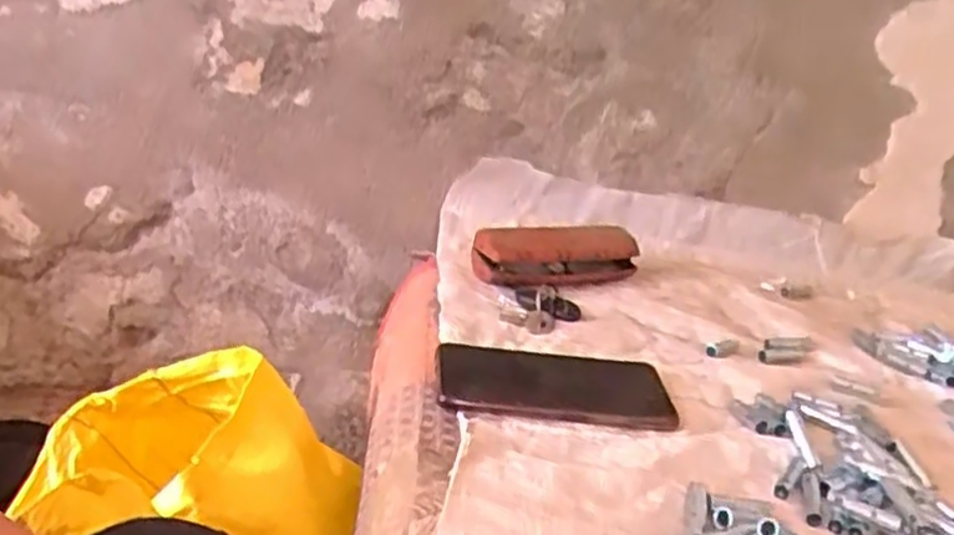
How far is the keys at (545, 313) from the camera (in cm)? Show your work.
Edge pixels: (499, 317), (581, 310)
True span ≈ 7.0 cm
Span in the image = √((581 − 499)² + (317 − 310)²) = 82 px
Focal length ≈ 810 px
Distance from the camera = focal length × true span ÷ span in the image = 810 × 7.0 ÷ 82 = 69.1 cm
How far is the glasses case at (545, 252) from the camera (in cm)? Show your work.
Edge pixels: (470, 257), (639, 254)
True span ≈ 15.9 cm
Span in the image = √((639 − 470)² + (257 − 254)²) = 169 px
Distance from the camera = focal length × true span ÷ span in the image = 810 × 15.9 ÷ 169 = 76.2 cm
